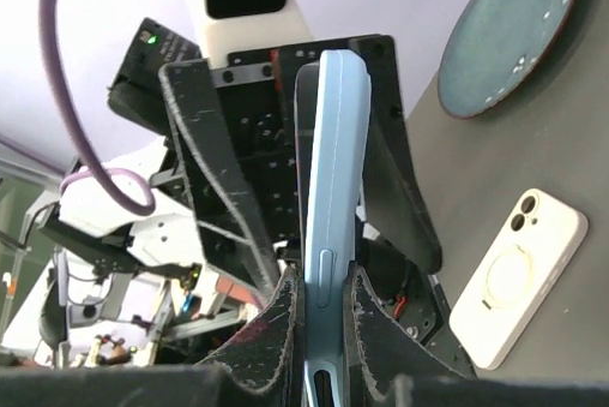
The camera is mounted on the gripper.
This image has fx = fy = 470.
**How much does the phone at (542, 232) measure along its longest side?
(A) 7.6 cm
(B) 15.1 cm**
(B) 15.1 cm

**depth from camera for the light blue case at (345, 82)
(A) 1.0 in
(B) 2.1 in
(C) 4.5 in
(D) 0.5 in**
(C) 4.5 in

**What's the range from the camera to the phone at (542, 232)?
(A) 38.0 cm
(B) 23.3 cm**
(A) 38.0 cm

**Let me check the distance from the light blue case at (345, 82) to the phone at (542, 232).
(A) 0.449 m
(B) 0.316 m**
(B) 0.316 m

